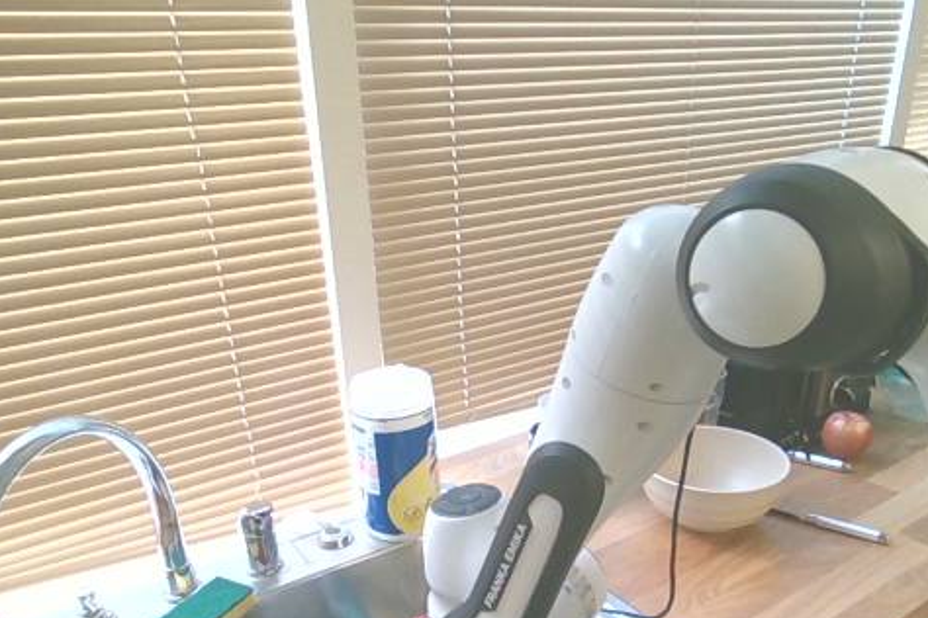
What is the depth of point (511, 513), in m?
0.575
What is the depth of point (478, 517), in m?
0.702
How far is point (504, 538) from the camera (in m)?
0.583
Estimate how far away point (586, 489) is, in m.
0.539
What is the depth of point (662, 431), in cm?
54.2
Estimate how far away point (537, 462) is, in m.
0.555
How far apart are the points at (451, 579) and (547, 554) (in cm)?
17.9
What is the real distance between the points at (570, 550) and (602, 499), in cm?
4.4
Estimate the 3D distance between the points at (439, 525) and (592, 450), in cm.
21.5
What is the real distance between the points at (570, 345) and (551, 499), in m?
0.114
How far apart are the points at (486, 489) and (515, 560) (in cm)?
16.2
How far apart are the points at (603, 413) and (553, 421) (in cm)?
4.0
